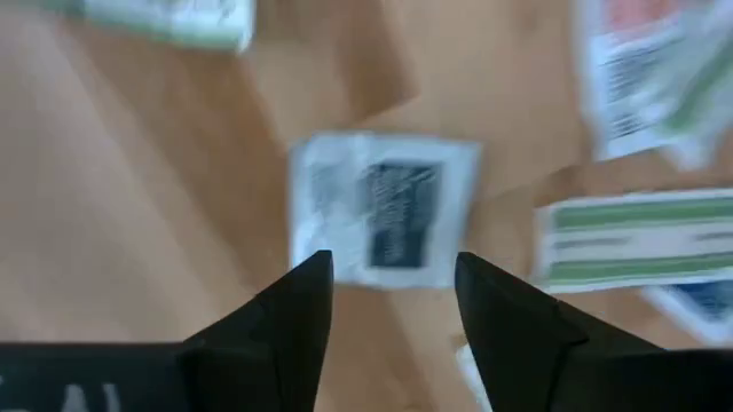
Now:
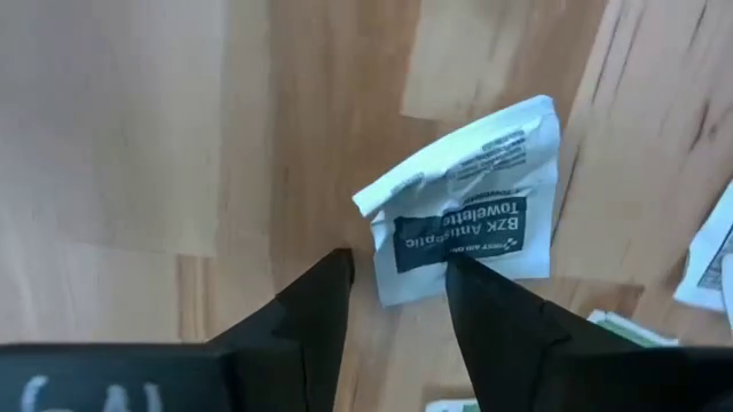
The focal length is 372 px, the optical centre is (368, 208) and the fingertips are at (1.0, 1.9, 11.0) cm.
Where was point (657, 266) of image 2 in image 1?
[571, 145]
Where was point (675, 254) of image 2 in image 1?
[576, 128]
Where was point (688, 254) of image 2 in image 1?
[586, 120]
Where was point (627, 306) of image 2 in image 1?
[572, 185]
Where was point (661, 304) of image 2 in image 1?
[600, 169]
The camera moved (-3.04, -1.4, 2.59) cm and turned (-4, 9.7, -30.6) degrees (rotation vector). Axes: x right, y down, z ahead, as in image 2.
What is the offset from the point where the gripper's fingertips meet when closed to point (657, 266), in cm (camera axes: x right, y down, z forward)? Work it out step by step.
In image 1: (571, 145)
Lens distortion: small
Without the rotation = (571, 145) rotated by (4, -9.7, 30.6) degrees = (508, 214)
Parallax in x = 508 - 657 = -149 px
Pixels from centre = 508 - 368 = 140 px
Depth = (focal length * move right - pixels from centre * move ahead) / parallax = (372 * (-3.04) - 140 * 2.59) / (-149) = (-1130.88 - 362.6) / (-149) = -1493.48 / (-149) = 10.0 cm
Right of the camera = (x - centre x) * depth / focal length = (657 - 368) * 10.0 / 372 = 7.8 cm
Down from the camera = (y - centre y) * depth / focal length = (266 - 208) * 10.0 / 372 = 1.6 cm
From the fingertips = (right, down, depth) - fingertips = (7.8, 1.6, 10.0) - (1.0, 1.9, 11.0) = (6.8, -0.3, -1.0) cm
Between the fingers? no
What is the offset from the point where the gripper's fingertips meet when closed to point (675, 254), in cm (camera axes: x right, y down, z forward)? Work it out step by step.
In image 1: (576, 128)
Lens distortion: small
Without the rotation = (576, 128) rotated by (4, -9.7, 30.6) degrees = (520, 203)
Parallax in x = 520 - 675 = -155 px
Pixels from centre = 520 - 368 = 152 px
Depth = (focal length * move right - pixels from centre * move ahead) / parallax = (372 * (-3.04) - 152 * 2.59) / (-155) = (-1130.88 - 393.68) / (-155) = -1524.56 / (-155) = 9.8 cm
Right of the camera = (x - centre x) * depth / focal length = (675 - 368) * 9.8 / 372 = 8.1 cm
Down from the camera = (y - centre y) * depth / focal length = (254 - 208) * 9.8 / 372 = 1.2 cm
From the fingertips = (right, down, depth) - fingertips = (8.1, 1.2, 9.8) - (1.0, 1.9, 11.0) = (7.1, -0.7, -1.2) cm
Between the fingers? no
